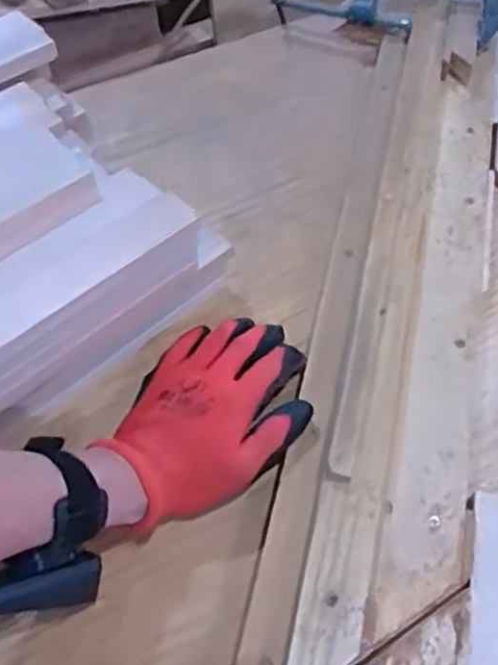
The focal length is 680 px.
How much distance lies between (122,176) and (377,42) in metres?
0.444

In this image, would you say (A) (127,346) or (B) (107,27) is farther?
(B) (107,27)

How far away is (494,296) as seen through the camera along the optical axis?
1.932 ft

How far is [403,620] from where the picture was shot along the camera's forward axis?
0.425 meters

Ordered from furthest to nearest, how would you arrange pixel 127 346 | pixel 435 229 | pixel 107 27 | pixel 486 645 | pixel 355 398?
1. pixel 107 27
2. pixel 435 229
3. pixel 127 346
4. pixel 355 398
5. pixel 486 645

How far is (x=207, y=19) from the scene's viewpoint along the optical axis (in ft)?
3.957

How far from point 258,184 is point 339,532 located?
37.2cm

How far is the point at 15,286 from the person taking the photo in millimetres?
466

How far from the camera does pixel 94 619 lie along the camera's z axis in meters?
0.446

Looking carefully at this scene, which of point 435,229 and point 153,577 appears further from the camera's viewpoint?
point 435,229

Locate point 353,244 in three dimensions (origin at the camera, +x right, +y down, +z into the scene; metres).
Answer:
(0.094, -0.078, 0.596)

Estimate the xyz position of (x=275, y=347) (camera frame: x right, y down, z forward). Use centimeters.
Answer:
(2.2, 1.2, 53.0)

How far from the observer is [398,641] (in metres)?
0.418

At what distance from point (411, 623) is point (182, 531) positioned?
164mm

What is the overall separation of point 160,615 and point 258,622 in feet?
0.215

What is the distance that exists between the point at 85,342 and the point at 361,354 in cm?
20.4

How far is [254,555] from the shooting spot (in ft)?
1.528

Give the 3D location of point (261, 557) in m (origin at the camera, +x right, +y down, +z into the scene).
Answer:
(0.009, 0.150, 0.454)

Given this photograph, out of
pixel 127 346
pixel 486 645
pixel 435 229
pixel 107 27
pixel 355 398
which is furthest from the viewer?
pixel 107 27

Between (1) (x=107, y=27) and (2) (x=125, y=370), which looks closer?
(2) (x=125, y=370)

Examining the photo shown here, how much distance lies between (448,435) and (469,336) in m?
0.097

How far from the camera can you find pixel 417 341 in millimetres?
536

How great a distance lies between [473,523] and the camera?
1.521 ft
